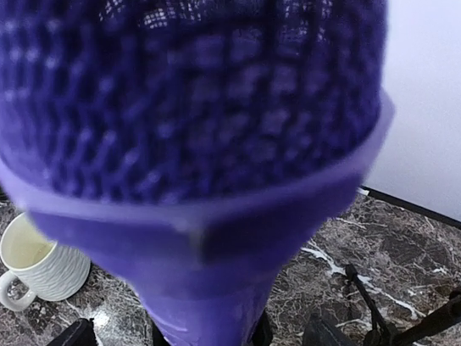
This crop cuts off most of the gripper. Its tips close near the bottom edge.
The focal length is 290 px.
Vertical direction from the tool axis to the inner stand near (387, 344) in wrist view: Down.
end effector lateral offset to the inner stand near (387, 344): 18 cm right.
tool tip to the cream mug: 26 cm.
